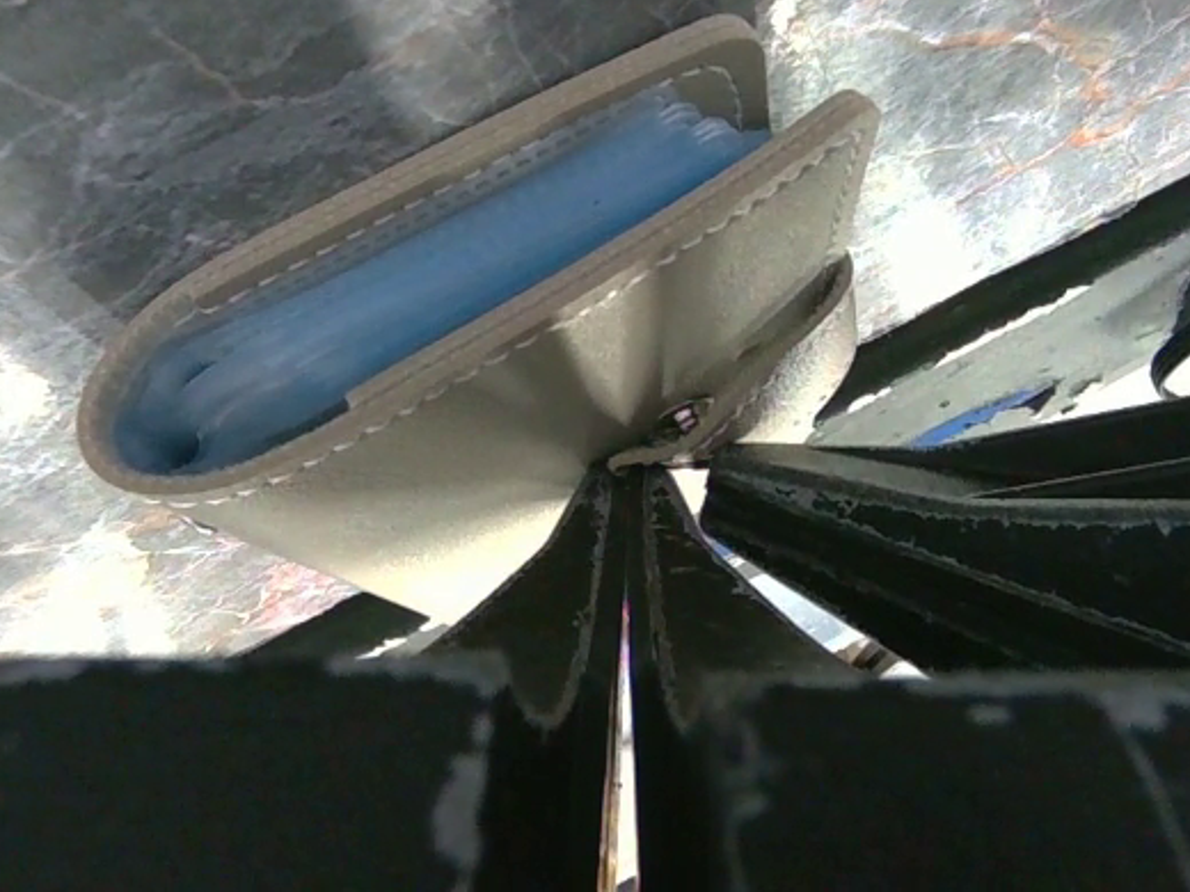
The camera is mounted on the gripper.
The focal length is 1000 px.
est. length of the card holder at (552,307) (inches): 2.9
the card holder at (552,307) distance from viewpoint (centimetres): 9.2
